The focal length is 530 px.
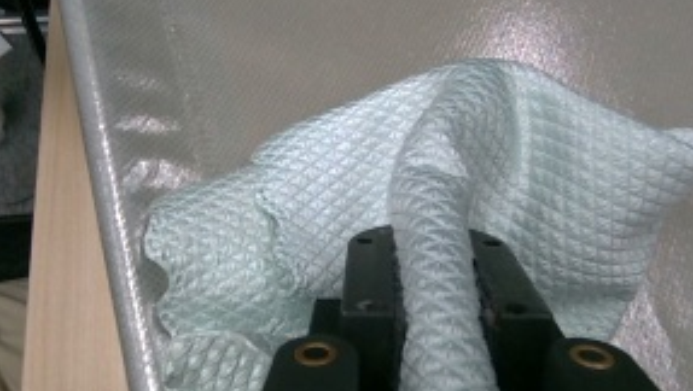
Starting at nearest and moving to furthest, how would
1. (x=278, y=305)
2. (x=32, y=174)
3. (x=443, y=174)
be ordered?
(x=443, y=174) < (x=278, y=305) < (x=32, y=174)

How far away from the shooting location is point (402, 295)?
8.8cm

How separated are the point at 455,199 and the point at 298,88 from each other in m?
0.271

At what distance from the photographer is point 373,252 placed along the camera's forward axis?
9.4 centimetres

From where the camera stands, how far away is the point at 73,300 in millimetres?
306

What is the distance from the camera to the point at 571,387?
0.198 feet

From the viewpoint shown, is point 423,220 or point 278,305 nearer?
point 423,220

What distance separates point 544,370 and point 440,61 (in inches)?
13.03

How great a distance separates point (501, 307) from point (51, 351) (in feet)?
0.969

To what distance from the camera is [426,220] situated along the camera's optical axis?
97 millimetres

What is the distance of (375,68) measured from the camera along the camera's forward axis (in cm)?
37.1

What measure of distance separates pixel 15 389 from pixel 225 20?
11.57 inches

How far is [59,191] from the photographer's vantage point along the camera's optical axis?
0.333m

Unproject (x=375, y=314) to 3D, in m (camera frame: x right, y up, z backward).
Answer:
(0.004, -0.017, -0.075)

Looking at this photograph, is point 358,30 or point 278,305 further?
point 358,30

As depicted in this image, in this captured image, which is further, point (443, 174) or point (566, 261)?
point (566, 261)

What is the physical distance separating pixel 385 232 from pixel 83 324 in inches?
10.16

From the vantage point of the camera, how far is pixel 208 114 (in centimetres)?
35.4

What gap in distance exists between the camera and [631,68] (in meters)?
0.373

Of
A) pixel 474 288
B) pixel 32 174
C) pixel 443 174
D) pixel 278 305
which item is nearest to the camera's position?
pixel 474 288

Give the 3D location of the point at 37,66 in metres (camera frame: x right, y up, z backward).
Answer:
(-0.634, 0.264, -1.128)

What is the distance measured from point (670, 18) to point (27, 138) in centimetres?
109.4

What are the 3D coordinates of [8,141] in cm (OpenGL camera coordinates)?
(-65.6, 10.4, -105.7)
